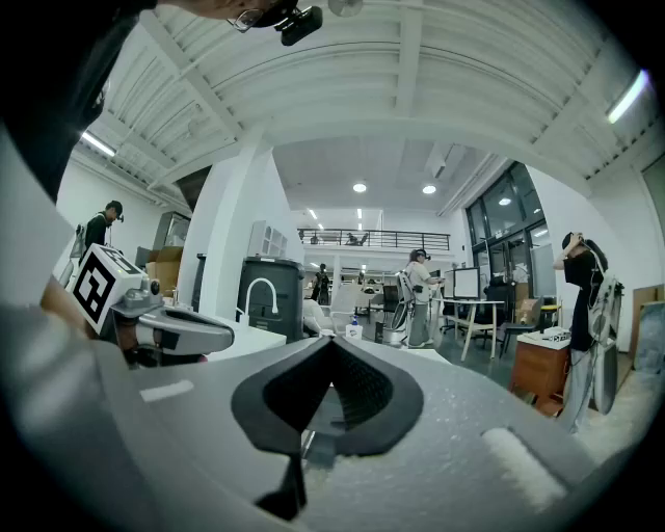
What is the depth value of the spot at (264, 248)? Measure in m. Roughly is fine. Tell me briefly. Approximately 2.7 m.
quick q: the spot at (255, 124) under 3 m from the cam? Yes.
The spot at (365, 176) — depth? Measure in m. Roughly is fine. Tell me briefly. 5.7 m.
